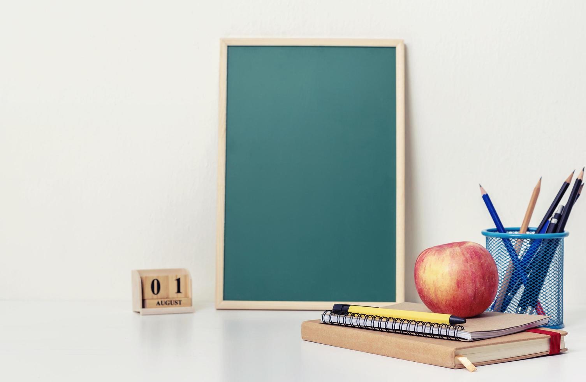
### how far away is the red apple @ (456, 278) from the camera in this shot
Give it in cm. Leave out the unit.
81

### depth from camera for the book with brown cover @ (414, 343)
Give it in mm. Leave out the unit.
764

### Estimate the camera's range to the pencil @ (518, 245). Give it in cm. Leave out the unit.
91

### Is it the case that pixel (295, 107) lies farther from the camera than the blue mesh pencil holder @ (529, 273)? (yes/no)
Yes

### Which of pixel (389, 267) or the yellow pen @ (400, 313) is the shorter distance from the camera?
yellow pen @ (400, 313)

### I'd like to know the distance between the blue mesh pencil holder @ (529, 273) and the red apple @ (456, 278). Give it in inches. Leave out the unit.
5

